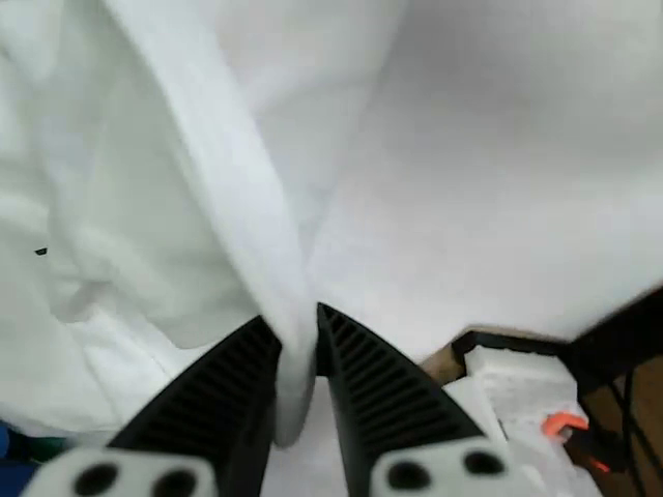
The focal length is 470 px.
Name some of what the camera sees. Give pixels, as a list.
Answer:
- white shirt (208, 155)

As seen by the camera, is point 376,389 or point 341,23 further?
point 341,23

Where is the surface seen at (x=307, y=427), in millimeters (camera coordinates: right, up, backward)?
(-14, -102, -269)

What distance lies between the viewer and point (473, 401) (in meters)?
0.23

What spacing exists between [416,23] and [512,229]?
9.7 cm

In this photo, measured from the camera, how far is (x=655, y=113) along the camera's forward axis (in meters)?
0.18

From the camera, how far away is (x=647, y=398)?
25.9cm

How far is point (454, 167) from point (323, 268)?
0.234ft

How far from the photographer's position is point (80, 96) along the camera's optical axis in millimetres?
150

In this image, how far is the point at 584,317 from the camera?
23.8 cm

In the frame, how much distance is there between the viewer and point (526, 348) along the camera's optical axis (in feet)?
0.81

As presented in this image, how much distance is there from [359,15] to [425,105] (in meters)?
0.04

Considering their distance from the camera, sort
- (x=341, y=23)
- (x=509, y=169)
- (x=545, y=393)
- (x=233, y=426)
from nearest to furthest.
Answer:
(x=233, y=426) < (x=341, y=23) < (x=509, y=169) < (x=545, y=393)

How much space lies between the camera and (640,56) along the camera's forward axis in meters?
0.17

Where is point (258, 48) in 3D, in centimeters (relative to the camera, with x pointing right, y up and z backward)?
(-2.5, 6.8, -16.0)

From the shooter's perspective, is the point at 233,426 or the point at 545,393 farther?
the point at 545,393

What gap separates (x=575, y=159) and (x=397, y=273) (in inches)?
3.43

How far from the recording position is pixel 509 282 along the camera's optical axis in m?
0.22
